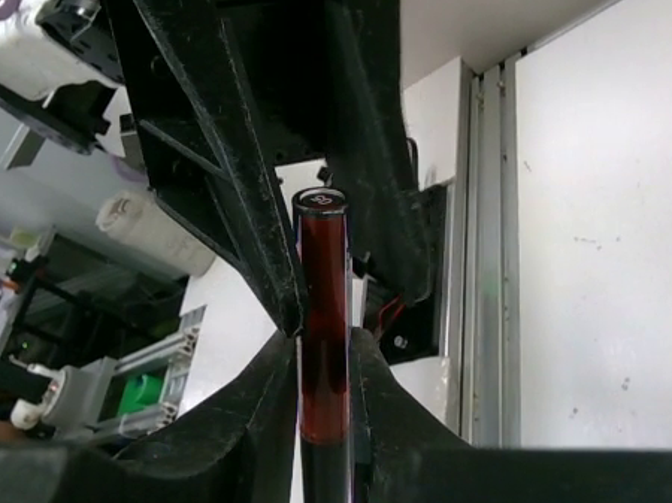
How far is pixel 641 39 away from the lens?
0.535m

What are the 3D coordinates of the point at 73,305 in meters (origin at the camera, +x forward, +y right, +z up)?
(2.548, -1.136, -0.234)

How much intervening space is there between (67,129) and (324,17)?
39.1cm

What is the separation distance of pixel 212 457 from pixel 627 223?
18.22 inches

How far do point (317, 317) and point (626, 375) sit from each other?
34.7 centimetres

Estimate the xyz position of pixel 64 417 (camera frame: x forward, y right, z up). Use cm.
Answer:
(104.0, -48.3, -29.5)

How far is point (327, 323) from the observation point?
0.132 meters

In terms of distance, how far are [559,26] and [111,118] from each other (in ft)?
1.656

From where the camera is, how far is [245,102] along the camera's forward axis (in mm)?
128

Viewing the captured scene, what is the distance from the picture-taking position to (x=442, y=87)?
0.735m

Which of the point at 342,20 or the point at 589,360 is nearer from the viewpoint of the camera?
the point at 342,20

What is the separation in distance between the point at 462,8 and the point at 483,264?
12.80 inches

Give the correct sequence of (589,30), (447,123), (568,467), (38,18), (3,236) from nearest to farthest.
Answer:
(568,467), (38,18), (589,30), (447,123), (3,236)

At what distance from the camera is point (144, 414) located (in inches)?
35.28

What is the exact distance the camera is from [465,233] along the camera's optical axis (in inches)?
23.66

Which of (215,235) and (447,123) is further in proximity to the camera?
(447,123)

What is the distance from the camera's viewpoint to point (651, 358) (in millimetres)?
393

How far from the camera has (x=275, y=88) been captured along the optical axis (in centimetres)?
17.5

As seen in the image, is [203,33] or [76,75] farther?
[76,75]

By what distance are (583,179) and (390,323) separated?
227 mm

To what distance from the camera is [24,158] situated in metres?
0.863

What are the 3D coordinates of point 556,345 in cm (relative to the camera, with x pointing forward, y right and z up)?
(45.5, 17.3, -7.4)

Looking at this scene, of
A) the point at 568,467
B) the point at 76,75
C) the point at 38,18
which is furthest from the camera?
the point at 76,75
